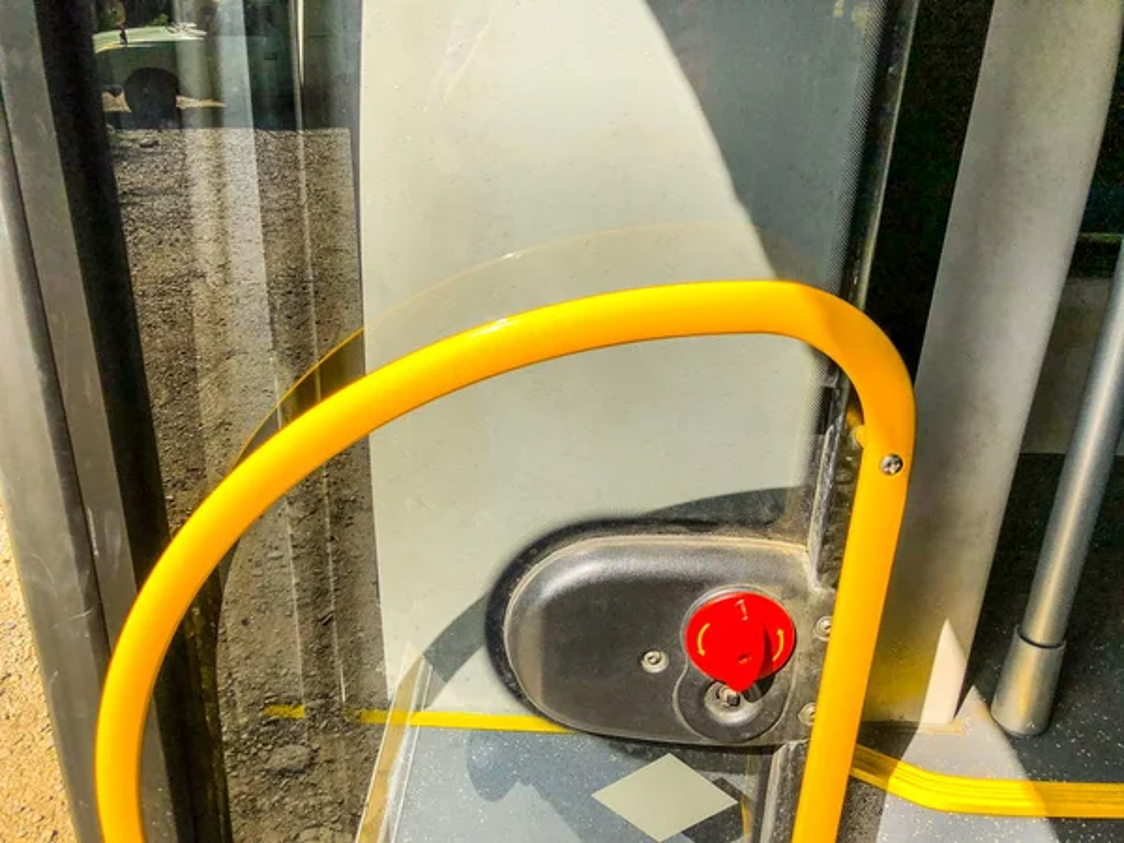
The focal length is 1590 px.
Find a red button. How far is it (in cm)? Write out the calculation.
Pixel: (740, 639)
Opposite edges: (686, 641), (795, 635)
Span in the image = √((795 − 686)² + (641 − 635)²) = 109 px
Actual span ≈ 4.0 cm
Depth = focal length × actual span / span in the image = 1590 × 4.0 / 109 = 58.3 cm
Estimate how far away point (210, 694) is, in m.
0.677
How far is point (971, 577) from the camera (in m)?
0.711
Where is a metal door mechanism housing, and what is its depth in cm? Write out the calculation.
Pixel: (635, 634)
Opposite edges: (489, 615), (823, 649)
Span in the image = √((823 − 489)² + (649 − 615)²) = 336 px
Actual span ≈ 12.9 cm
Depth = focal length × actual span / span in the image = 1590 × 12.9 / 336 = 61.0 cm
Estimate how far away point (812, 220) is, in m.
0.568
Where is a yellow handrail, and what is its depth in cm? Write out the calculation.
Pixel: (501, 360)
Opposite edges: (141, 591), (911, 422)
Span in the image = √((911 − 141)² + (591 − 422)²) = 788 px
Actual span ≈ 26.6 cm
Depth = focal length × actual span / span in the image = 1590 × 26.6 / 788 = 53.7 cm
